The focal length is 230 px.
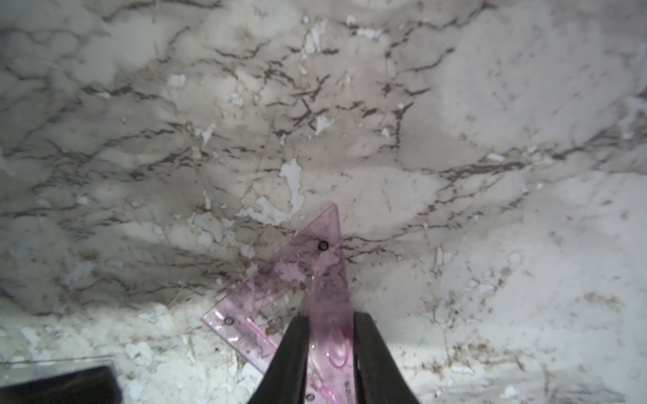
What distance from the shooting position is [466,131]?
8.0 cm

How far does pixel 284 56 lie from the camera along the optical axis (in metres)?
0.074

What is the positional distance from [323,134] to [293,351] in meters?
0.067

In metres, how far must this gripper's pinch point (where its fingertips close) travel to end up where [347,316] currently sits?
0.010

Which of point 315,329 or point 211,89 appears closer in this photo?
point 211,89

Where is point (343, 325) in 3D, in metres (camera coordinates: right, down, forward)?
(0.008, 0.050, 0.097)

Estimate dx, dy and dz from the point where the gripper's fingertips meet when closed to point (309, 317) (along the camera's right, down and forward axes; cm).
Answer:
(-0.7, -0.4, 0.1)

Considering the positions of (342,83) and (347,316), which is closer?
(342,83)

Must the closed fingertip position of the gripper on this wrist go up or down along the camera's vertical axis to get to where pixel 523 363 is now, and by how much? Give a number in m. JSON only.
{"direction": "down", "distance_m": 0.020}

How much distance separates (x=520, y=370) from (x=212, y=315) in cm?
14.2

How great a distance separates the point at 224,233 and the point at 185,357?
59mm

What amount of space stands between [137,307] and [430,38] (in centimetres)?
14.5

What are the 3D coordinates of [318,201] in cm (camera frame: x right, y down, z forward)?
(-0.2, 0.0, 8.5)

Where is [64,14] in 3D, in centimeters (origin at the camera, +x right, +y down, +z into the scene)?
(-8.1, -5.4, 7.0)

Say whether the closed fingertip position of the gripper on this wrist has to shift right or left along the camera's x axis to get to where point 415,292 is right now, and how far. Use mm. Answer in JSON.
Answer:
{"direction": "right", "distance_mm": 37}

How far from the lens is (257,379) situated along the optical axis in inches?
4.07

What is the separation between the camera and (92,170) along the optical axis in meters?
0.081

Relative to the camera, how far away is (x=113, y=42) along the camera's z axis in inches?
2.83

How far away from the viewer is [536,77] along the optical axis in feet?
0.252

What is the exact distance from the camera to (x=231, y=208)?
0.279ft

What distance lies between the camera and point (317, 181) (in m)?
0.083

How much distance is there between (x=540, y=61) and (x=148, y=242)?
15.3 cm

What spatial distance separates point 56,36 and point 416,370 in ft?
0.584

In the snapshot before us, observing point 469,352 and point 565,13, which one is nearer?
point 565,13

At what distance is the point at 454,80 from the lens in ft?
0.251
